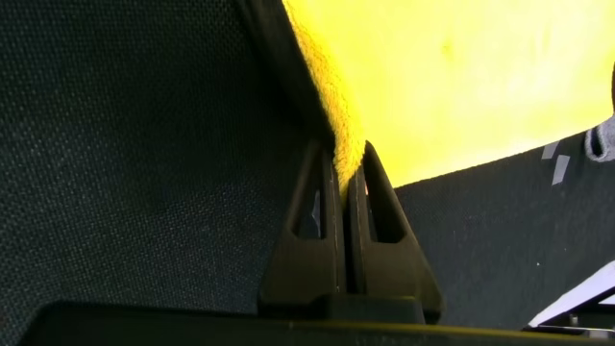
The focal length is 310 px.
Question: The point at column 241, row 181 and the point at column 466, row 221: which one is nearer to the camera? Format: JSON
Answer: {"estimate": "point at column 241, row 181"}

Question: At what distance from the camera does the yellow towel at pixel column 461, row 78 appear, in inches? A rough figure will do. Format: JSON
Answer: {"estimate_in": 7}

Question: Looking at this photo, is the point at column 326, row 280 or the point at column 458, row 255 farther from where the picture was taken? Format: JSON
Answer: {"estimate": "point at column 458, row 255"}

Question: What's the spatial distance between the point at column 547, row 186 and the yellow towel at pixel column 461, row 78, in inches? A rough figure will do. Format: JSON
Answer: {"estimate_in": 6}

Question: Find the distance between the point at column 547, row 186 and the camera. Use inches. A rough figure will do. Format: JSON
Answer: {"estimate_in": 10}

